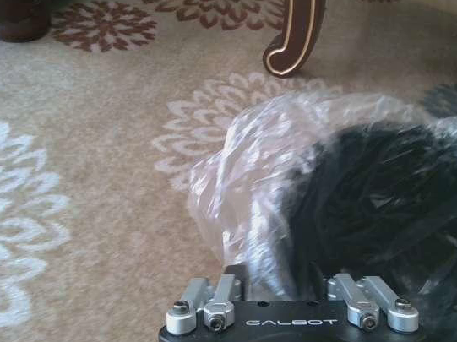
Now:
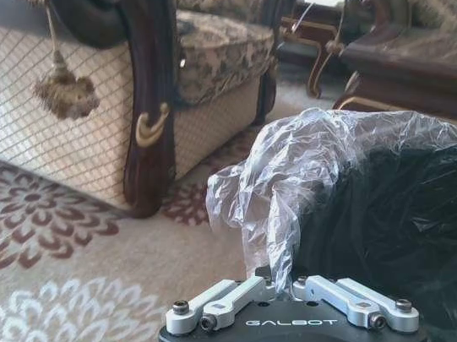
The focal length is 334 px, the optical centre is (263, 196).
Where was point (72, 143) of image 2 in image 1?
out of view
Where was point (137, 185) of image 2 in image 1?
out of view
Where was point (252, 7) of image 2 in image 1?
out of view
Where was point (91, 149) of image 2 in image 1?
out of view
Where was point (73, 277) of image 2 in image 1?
out of view
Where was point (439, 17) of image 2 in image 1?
out of view
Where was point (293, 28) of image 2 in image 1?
out of view
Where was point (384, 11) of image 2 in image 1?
out of view
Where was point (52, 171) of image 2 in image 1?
out of view
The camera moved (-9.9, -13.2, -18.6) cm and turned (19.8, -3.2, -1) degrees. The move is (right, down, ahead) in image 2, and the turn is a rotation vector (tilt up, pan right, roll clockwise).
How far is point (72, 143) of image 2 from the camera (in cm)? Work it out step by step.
Same point in image 1: out of view, so can't triangulate
Depth by eye: about 80.6 cm
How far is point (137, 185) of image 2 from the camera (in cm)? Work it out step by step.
Same point in image 1: out of view, so can't triangulate
Depth by eye: about 81.9 cm
